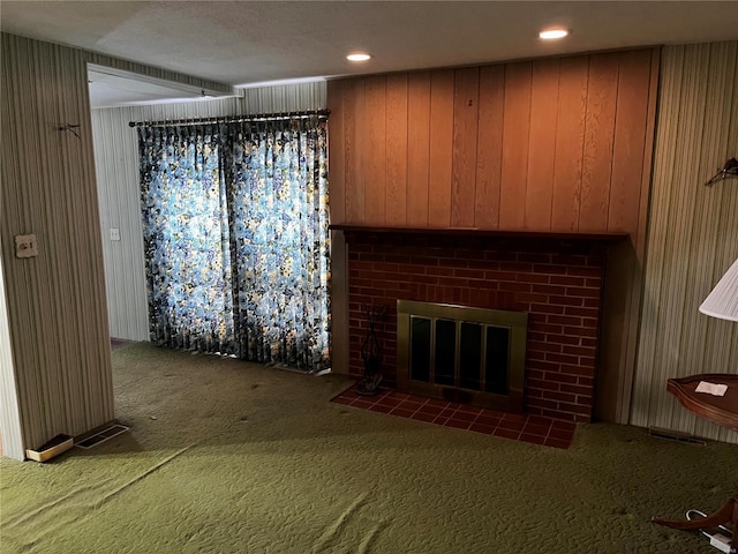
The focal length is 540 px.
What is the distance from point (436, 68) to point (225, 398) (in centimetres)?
264

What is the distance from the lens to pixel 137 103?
4.64m

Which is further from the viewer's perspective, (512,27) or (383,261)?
(383,261)

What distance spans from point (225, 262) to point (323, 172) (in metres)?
1.18

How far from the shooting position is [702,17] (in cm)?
245

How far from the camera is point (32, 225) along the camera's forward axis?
2820mm

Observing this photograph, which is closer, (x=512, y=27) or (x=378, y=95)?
(x=512, y=27)

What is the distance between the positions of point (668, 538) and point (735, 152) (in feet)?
6.56

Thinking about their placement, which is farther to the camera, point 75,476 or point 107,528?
point 75,476

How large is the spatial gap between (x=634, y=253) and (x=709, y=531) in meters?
1.51

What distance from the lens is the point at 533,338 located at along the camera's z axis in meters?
3.46

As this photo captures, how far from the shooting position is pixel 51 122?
9.46 ft

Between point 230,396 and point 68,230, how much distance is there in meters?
1.52

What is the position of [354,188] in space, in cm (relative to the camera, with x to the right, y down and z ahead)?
(-10, -64, 394)

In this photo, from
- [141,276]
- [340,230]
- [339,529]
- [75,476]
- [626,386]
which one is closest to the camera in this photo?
[339,529]

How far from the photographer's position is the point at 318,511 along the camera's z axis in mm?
2471

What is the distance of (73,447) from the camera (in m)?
3.05

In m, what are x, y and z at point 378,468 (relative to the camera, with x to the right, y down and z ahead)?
(0.05, 1.01, 2.85)

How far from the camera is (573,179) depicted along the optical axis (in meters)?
3.26

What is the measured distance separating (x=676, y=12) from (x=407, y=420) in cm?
257

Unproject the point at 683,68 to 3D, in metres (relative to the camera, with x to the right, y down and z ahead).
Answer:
(1.72, -1.14, 2.96)

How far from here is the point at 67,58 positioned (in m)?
2.95

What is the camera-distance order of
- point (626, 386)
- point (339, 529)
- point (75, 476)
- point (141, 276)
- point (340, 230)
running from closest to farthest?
1. point (339, 529)
2. point (75, 476)
3. point (626, 386)
4. point (340, 230)
5. point (141, 276)
